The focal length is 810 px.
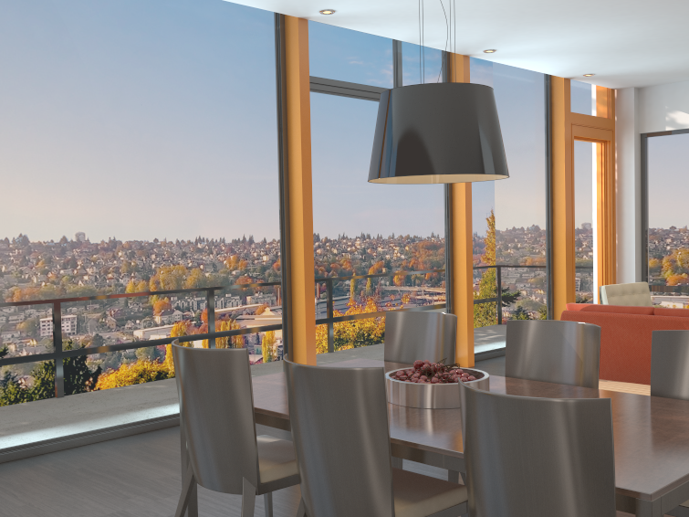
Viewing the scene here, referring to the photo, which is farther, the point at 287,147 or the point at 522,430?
the point at 287,147

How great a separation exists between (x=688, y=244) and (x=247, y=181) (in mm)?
6218

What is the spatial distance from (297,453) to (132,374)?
128 inches

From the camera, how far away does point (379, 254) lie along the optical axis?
7.57 meters

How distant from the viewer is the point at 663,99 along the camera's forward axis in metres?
10.2

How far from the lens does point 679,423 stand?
2.81 m

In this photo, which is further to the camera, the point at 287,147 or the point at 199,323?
the point at 287,147

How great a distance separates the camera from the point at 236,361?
3.07 metres

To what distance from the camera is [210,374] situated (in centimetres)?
309

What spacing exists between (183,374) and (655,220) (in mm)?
8591

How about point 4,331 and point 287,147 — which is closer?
point 4,331

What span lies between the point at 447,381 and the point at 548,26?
4.79 metres

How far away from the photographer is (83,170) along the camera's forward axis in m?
5.46

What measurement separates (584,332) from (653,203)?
7.38 m

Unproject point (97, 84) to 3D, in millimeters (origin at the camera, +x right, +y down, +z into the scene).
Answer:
(-1695, -1191, 5535)

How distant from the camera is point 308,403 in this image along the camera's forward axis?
105 inches

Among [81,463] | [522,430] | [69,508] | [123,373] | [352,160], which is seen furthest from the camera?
[352,160]

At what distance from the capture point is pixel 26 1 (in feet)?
17.0

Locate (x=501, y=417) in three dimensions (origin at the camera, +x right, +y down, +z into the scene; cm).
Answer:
(41, 42, 212)

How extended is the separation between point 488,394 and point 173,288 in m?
4.18

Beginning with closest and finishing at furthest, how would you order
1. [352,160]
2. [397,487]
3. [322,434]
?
[322,434]
[397,487]
[352,160]

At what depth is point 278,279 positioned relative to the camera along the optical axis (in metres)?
6.70

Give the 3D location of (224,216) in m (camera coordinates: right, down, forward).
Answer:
(-0.94, -0.32, 6.30)
